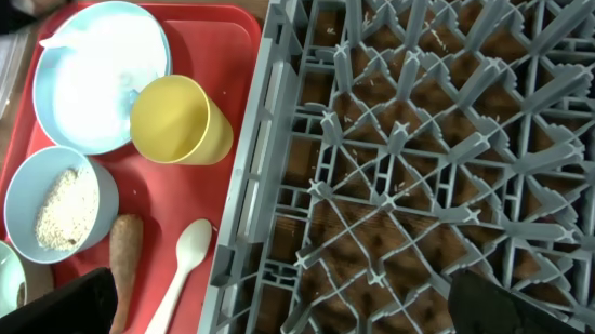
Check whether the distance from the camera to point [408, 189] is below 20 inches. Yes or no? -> Yes
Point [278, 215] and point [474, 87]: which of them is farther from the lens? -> Point [278, 215]
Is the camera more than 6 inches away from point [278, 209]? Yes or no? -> Yes
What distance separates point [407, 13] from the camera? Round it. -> Approximately 13 inches
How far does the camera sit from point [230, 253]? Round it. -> Approximately 11 inches
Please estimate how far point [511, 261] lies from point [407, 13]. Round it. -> Approximately 9 inches
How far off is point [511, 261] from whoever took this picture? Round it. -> Approximately 11 inches
